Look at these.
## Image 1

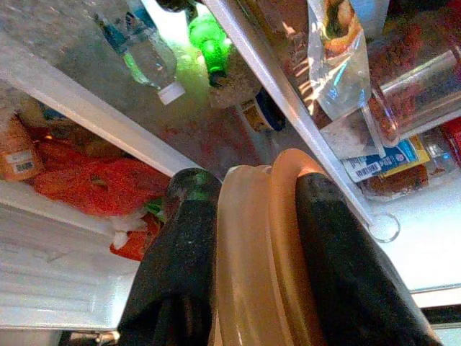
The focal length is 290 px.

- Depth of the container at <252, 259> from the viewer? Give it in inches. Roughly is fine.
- 3 inches
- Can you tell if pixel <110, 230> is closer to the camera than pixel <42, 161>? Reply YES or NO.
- NO
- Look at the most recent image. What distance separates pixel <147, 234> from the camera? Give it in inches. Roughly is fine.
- 19 inches
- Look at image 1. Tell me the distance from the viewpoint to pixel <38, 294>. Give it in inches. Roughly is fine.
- 24 inches
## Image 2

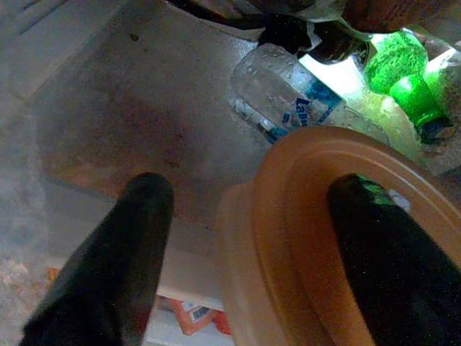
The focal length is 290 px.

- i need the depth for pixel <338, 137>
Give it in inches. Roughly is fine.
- 5 inches
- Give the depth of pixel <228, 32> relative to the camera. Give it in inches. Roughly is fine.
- 11 inches
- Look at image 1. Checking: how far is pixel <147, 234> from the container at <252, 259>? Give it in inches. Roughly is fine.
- 18 inches
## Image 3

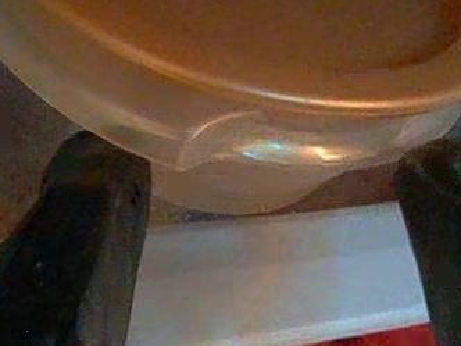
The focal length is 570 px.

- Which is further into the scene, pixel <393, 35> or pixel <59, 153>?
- pixel <393, 35>
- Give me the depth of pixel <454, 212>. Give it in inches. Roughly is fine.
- 3 inches
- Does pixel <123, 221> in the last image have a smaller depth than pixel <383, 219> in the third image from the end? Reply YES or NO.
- YES
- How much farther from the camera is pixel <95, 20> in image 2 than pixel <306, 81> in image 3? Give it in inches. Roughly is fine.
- 5 inches
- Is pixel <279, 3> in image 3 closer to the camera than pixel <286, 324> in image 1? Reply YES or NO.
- NO
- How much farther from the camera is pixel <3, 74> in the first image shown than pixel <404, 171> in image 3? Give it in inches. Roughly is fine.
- 4 inches
